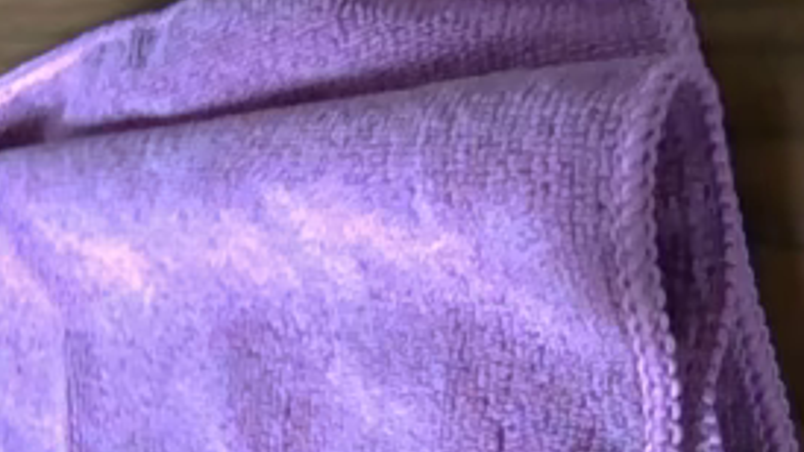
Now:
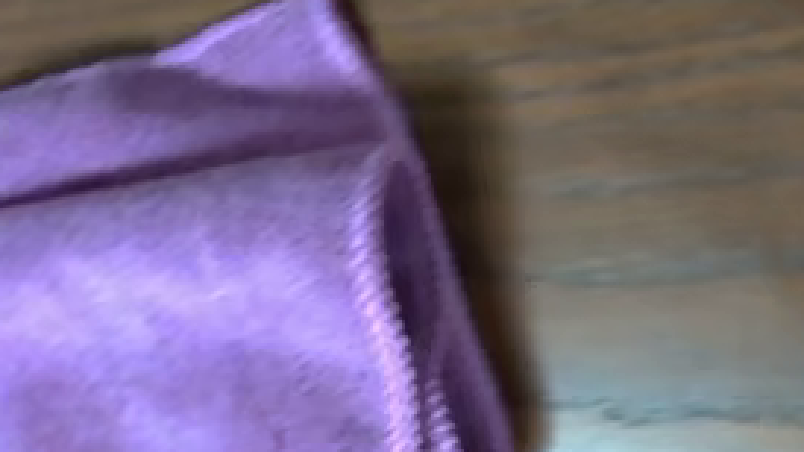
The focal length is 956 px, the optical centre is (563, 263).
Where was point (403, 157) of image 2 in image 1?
[691, 78]
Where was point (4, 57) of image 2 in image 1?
out of view
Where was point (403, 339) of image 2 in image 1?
[670, 338]
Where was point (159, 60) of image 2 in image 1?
out of view
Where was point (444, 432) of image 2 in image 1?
out of view
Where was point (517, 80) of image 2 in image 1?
out of view
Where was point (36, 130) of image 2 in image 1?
[252, 28]
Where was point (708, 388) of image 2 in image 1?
out of view
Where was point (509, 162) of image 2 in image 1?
out of view
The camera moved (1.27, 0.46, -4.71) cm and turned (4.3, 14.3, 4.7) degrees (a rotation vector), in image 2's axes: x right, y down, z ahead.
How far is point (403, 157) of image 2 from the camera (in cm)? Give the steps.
Match in image 1: (691, 78)
Lens distortion: small
Corrected for the turn = (691, 78) rotated by (-4.3, -14.3, -4.7) degrees = (439, 152)
Shift in x = 439 - 403 = 36 px
Pixels from centre = 439 - 563 = -124 px
Depth = (focal length · move right - pixels from centre · move ahead) / shift = (956 · 1.27 - (-124) · (-4.71)) / 36 = (1214.12 - 584.04) / 36 = 630.08 / 36 = 17.5 cm
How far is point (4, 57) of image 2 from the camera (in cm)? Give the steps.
Match in image 1: out of view, so can't triangulate
Depth by eye ≈ 21.5 cm
